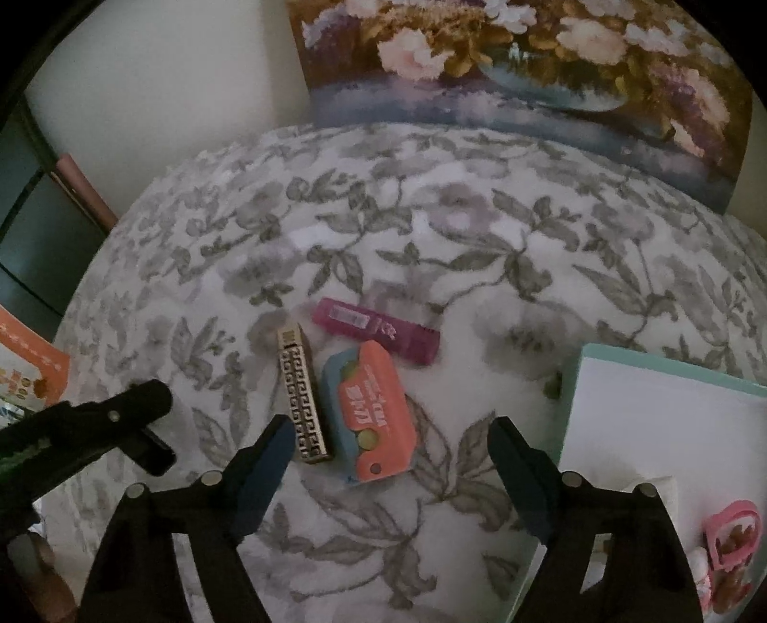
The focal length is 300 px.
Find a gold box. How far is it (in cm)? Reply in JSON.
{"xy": [302, 398], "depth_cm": 15.0}
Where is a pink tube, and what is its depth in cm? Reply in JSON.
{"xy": [377, 331], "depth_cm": 16.9}
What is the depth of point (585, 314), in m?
0.158
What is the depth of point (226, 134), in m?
0.424
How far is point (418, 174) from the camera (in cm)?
24.1
